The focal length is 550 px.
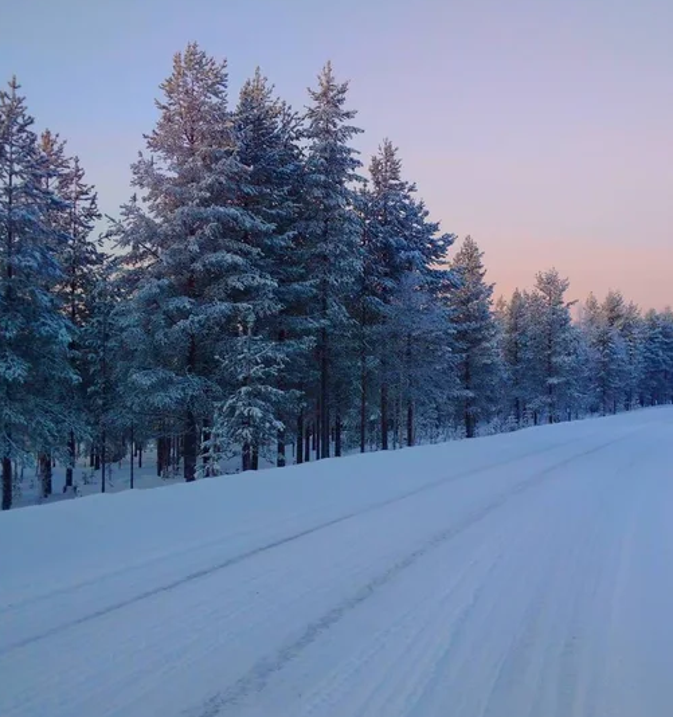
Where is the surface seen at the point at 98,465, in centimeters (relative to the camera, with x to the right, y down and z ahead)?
(-1546, 695, 3587)

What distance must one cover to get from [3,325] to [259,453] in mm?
9399

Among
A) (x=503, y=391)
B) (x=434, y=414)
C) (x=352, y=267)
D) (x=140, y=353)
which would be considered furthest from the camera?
(x=503, y=391)

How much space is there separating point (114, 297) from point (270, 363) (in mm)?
7060

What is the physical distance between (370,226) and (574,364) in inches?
1026

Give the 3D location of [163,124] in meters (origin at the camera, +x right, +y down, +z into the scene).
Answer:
(-5.66, -7.65, 18.18)

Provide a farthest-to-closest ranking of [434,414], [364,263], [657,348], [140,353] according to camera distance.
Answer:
[657,348] → [434,414] → [364,263] → [140,353]

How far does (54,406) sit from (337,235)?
12.0 meters

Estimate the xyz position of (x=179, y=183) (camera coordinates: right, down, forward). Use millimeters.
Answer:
(-5071, -5651, 17929)

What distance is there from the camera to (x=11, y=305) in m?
18.0

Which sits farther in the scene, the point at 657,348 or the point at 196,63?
the point at 657,348

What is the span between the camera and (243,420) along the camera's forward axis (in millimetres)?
16833

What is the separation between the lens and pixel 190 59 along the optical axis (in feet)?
60.5

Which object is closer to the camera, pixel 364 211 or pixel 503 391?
pixel 364 211

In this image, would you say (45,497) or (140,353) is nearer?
(140,353)

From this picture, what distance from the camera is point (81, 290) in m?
25.0

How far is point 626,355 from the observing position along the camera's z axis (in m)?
60.1

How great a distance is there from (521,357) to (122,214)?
122 feet

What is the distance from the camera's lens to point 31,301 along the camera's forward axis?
18.3m

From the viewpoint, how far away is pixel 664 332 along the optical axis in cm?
7500

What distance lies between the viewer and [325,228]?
837 inches

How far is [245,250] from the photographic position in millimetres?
17882

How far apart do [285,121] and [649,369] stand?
65193 millimetres
